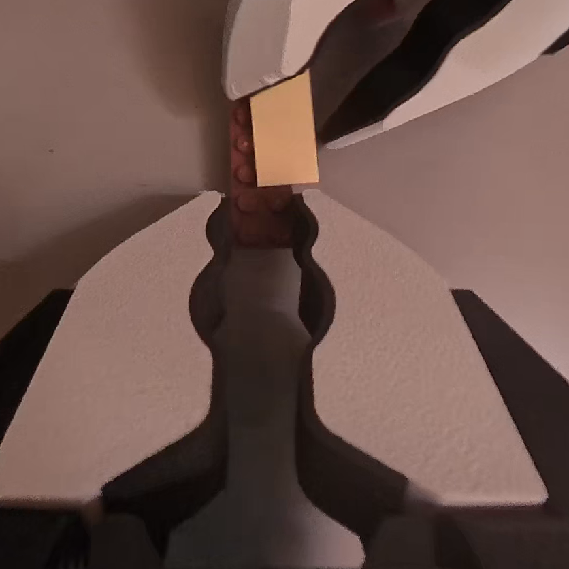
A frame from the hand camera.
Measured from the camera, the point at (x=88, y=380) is 8cm away.
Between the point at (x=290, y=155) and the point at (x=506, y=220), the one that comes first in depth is the point at (x=290, y=155).
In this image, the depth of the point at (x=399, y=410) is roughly 8cm.
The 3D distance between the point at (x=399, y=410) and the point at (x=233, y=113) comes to 10cm.
